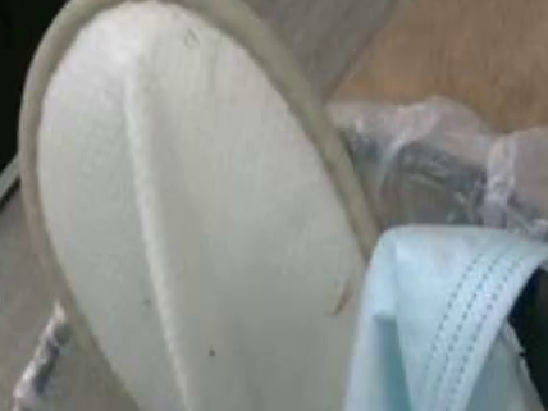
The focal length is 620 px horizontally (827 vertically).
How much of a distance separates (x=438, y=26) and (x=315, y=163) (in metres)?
0.802

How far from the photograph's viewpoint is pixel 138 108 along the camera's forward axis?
155mm

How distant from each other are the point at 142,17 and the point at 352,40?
2.953ft

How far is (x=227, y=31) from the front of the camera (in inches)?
6.63

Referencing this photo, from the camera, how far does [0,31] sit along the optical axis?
1.371 metres

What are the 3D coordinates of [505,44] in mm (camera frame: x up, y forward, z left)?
(148, 822, -283)

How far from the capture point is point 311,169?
17.1 cm

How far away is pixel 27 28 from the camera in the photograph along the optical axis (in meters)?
1.410

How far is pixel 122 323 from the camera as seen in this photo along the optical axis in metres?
0.177

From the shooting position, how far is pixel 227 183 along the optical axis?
0.165m

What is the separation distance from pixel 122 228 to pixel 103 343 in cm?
3.5

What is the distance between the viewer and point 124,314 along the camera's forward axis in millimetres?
176

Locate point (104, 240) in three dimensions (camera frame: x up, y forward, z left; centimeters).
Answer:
(-0.7, 17.2, 4.8)
